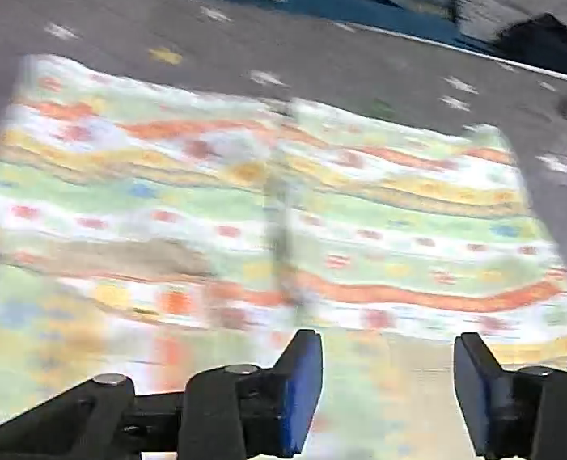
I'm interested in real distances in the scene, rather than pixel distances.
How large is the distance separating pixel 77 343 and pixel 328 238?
15.1 centimetres

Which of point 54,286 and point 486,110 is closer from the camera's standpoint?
point 54,286

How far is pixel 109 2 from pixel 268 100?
0.185 meters

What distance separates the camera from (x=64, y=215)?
0.277 m

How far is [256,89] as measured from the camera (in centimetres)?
42.9

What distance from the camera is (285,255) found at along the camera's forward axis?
296 millimetres

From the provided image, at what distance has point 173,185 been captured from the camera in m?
0.312

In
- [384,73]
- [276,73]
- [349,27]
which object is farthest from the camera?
[349,27]

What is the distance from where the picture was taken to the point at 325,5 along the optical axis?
161.1 centimetres

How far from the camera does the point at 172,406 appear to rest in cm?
9.8

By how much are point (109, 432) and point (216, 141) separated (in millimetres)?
276

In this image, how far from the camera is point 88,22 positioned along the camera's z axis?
1.449 feet

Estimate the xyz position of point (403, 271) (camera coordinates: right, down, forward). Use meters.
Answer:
(0.064, 0.022, 0.317)

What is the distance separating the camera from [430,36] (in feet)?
5.636

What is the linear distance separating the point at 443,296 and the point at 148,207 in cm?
15.9

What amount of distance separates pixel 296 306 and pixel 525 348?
0.394 ft

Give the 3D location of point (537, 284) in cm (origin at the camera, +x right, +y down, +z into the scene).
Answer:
(14.6, 3.3, 32.5)

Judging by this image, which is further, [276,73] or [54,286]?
[276,73]

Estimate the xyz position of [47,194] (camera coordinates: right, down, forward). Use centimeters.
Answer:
(-11.8, -1.6, 28.3)

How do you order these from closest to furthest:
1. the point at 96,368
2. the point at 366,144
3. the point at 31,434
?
1. the point at 31,434
2. the point at 96,368
3. the point at 366,144

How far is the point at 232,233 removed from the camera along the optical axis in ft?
0.986

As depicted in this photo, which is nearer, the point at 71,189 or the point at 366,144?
the point at 71,189

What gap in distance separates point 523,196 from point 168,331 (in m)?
0.277
